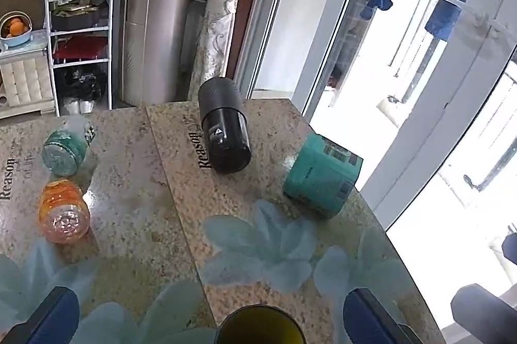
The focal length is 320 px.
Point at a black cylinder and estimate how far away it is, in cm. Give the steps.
Position in the image: (223, 126)
Endpoints: (201, 129), (246, 121)
Size in pixels = sqrt((246 - 201)**2 + (129 - 121)**2) = 46 px
Actual size ~ 7.2 cm
Depth = focal length * actual size / size in pixels = 320 * 7.2 / 46 = 50.1 cm
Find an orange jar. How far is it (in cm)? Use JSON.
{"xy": [63, 211], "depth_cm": 33.9}
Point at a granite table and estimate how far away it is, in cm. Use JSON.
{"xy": [140, 229], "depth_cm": 40.9}
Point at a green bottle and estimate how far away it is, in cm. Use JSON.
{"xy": [65, 149], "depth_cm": 39.8}
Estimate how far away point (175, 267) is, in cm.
38.2
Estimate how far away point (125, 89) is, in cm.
168.2
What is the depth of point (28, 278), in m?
0.331
